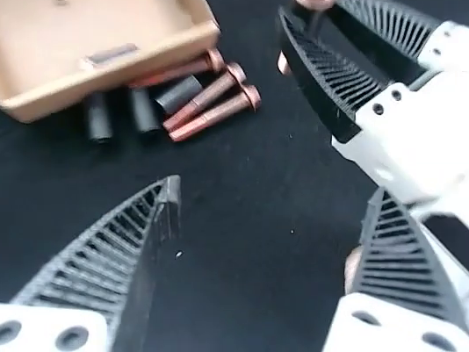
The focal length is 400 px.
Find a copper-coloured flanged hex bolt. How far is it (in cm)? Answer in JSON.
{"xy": [234, 75], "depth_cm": 32.5}
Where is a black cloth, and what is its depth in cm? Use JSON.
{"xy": [275, 203], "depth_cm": 30.9}
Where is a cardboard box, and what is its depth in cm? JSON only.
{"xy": [42, 0], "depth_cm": 31.9}
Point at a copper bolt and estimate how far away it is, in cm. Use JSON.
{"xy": [211, 61], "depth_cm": 31.9}
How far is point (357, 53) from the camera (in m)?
0.354
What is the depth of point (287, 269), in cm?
29.7
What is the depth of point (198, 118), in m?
0.313
